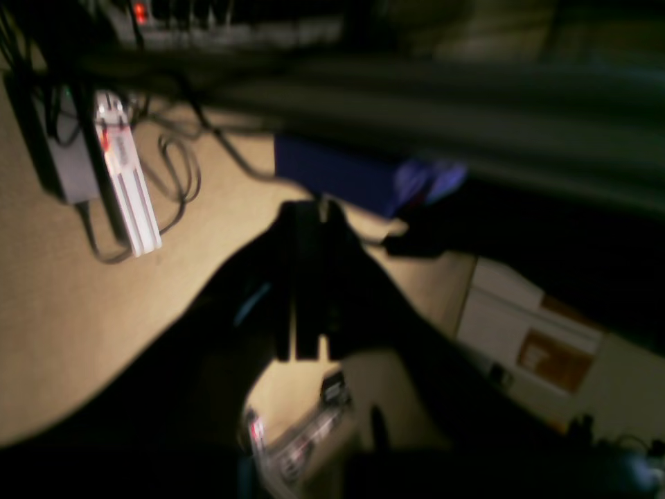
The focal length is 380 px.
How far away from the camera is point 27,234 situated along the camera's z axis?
0.617m

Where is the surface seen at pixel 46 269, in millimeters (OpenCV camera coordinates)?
(-531, 37, 658)

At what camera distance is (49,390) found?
742mm

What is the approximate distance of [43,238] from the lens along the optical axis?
639 millimetres

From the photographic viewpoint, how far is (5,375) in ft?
2.190

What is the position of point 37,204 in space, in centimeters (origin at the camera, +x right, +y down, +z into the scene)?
(-51.0, -7.7, 61.4)

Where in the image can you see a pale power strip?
(127, 181)

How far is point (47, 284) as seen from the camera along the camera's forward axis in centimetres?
66.9

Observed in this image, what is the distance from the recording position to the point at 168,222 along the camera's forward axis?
32.24 inches

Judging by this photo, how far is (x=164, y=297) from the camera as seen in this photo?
0.878 meters

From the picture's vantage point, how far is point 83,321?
2.450 feet

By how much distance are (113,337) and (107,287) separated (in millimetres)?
128

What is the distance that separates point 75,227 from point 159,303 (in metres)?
0.274
